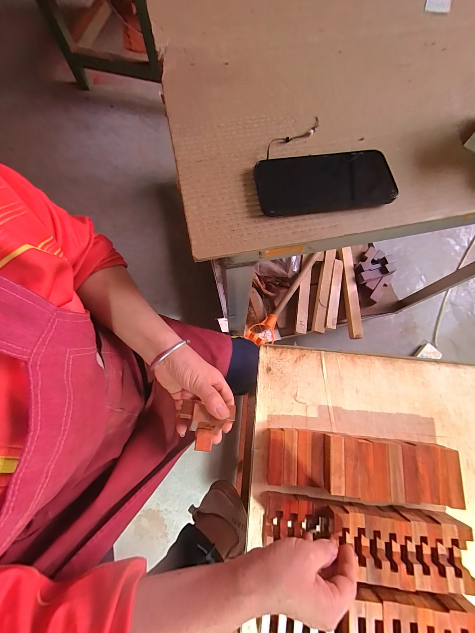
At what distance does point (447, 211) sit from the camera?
0.968 feet

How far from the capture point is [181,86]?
35.4 cm

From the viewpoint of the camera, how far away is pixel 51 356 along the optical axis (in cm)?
20.9

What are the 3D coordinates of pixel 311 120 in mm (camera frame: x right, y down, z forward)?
(103, -270, 332)

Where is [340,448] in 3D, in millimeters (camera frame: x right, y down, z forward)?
(157, 202, 369)

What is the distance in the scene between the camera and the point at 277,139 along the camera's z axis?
0.316m

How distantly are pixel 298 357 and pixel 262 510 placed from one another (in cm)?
25.5

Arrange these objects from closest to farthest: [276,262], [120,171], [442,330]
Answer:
[276,262]
[442,330]
[120,171]

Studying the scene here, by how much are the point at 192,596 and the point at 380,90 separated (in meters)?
0.677

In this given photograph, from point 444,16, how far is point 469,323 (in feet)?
3.605

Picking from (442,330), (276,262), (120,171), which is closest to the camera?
(276,262)

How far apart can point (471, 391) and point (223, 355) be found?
47.8 centimetres

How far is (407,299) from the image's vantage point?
2.950 feet

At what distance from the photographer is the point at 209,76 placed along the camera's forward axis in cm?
35.3

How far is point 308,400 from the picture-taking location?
435mm

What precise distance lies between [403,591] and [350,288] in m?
0.784

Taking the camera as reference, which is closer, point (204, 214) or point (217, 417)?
point (204, 214)

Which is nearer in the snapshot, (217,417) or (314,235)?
(314,235)

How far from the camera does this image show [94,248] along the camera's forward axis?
341 mm

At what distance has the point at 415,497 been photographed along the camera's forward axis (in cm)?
35.7

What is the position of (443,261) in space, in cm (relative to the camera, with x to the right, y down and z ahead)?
(99.5, -26.8, 116.6)

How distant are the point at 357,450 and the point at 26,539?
0.460 meters

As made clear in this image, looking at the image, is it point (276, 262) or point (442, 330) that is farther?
point (442, 330)
